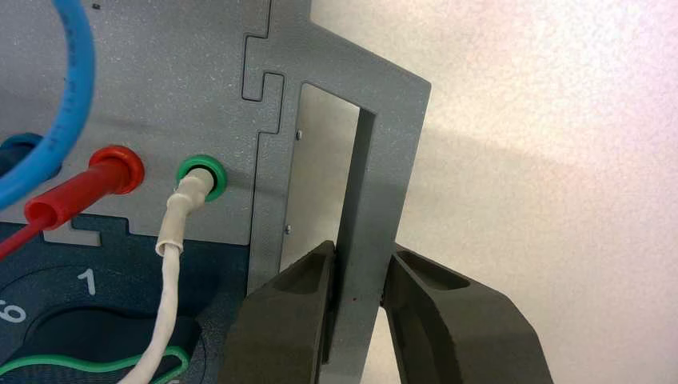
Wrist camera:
In camera coordinates, pixel (452, 55) has a depth of 17.9 cm.
The range from the camera to pixel (43, 329) is 10.4 cm.
The direct distance between pixel (580, 36) and pixel (515, 38) works out to 3.7 cm.
Straight-line distance, pixel (487, 278) to pixel (43, 329): 23.3 cm.
In the real scene, pixel (452, 55) and pixel (432, 111) are separated by 3.0 cm, point to point.
The distance from the camera to pixel (621, 363) comes out to 27.2 cm.
The distance between the lens and pixel (432, 111) is 18.8 cm.
From the viewpoint of this photo, pixel (580, 36) is 18.1 cm away.
